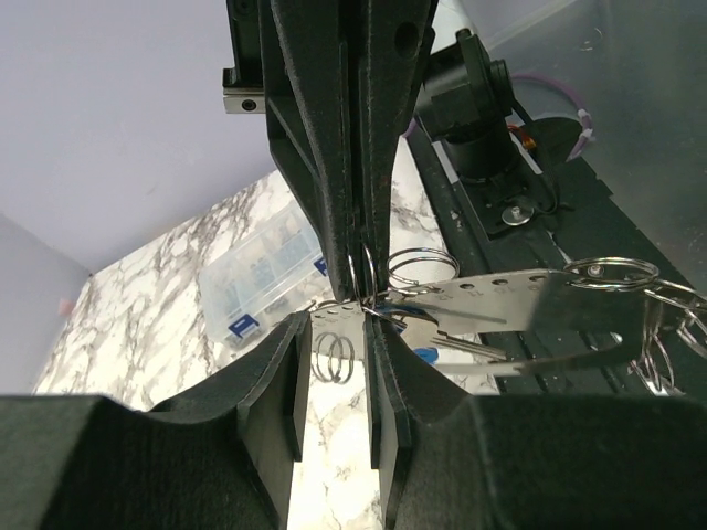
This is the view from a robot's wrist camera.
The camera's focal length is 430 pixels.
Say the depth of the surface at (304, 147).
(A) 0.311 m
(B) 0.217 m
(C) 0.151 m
(C) 0.151 m
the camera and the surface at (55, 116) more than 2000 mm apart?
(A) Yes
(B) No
(B) No
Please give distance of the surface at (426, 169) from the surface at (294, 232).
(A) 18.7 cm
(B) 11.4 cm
(A) 18.7 cm
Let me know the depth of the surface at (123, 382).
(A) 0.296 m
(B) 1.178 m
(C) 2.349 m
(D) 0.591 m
(D) 0.591 m
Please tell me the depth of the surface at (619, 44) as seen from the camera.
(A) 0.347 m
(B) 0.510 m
(B) 0.510 m
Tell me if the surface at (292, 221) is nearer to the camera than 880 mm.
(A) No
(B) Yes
(B) Yes
